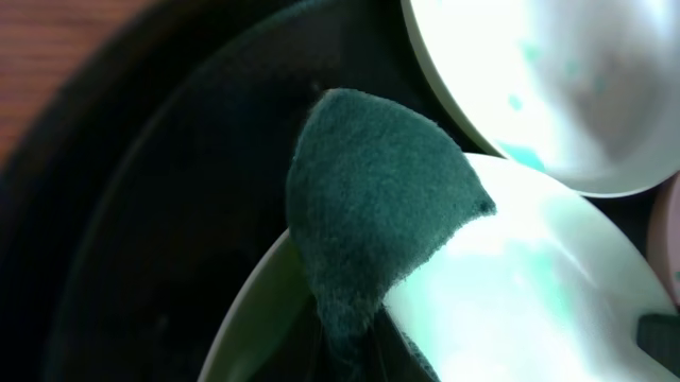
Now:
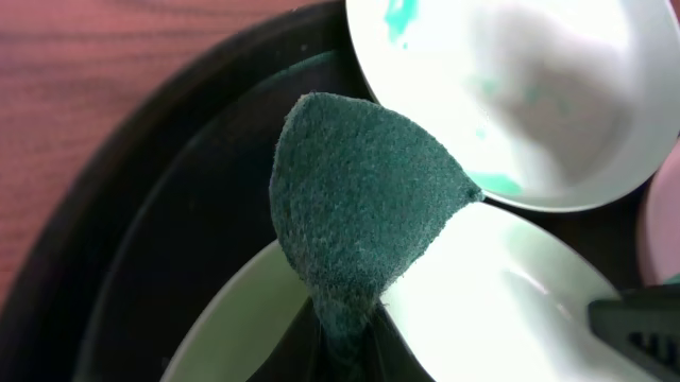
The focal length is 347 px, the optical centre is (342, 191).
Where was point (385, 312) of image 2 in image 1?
on the gripper
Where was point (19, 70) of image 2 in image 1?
out of view
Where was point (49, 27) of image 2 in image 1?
out of view
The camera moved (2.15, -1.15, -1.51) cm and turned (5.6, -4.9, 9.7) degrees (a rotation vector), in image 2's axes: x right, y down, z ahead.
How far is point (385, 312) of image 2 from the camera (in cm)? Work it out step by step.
Same point in image 1: it moves with the camera, so can't triangulate
Estimated depth ≈ 8.1 cm
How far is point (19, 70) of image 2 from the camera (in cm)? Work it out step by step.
Same point in image 1: out of view, so can't triangulate
Estimated depth ≈ 15.1 cm
